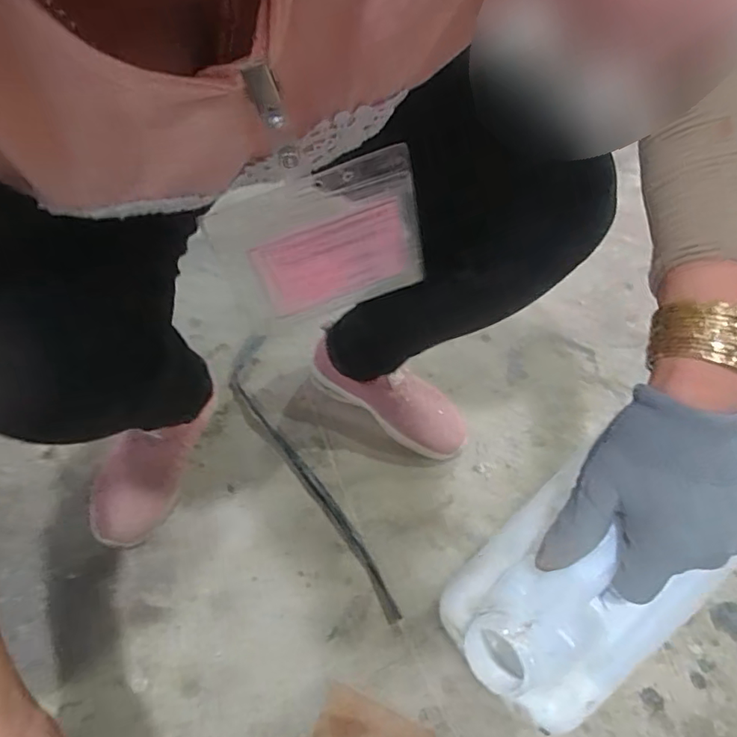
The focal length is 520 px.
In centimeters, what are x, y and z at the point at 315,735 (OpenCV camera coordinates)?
(-4.7, 32.6, 45.9)

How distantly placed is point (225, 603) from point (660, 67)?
1.854ft

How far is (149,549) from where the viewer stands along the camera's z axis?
55.4 centimetres

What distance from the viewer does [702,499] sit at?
0.250 meters

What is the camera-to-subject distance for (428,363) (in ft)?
2.572

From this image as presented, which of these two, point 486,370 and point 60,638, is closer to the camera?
point 60,638

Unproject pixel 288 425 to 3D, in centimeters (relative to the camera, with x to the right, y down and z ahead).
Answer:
(-10.6, 7.6, 68.4)

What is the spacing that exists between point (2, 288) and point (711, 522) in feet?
1.461

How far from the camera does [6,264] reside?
356 mm

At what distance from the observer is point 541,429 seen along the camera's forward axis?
27.68 inches

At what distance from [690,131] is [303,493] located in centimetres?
50.7

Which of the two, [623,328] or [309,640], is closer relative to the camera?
[309,640]

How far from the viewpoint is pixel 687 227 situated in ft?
0.888

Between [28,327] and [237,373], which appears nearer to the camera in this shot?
[28,327]

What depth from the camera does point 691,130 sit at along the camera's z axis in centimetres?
27.2

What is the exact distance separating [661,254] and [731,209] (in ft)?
0.123

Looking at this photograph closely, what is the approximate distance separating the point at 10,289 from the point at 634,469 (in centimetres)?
40.7

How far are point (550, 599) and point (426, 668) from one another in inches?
10.64

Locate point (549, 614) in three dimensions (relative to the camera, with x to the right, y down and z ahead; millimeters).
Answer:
(101, 137, 289)

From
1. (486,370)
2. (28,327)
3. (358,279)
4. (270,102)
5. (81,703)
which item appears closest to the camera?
(270,102)

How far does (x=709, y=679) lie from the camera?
51.6 centimetres

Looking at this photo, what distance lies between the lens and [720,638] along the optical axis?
0.541m

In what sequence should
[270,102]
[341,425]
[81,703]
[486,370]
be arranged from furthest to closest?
[486,370]
[341,425]
[81,703]
[270,102]
